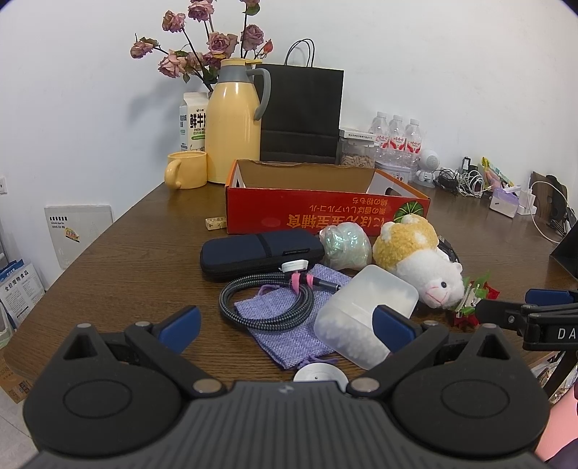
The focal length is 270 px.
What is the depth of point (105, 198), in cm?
88.1
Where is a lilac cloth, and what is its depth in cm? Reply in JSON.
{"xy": [288, 347], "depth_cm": 20.0}
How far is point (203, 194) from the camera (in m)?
0.55
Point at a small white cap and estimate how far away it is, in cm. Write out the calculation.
Position in the image: (293, 266)
Edge pixels: (281, 267), (307, 264)
Size in pixels = √((307 − 281)² + (267 − 264)²) = 26 px
Physical size ≈ 2.8 cm
Depth = focal length × physical size / size in pixels = 270 × 2.8 / 26 = 29.1 cm
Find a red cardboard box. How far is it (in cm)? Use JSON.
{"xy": [267, 196], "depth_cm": 36.5}
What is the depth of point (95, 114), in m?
0.73
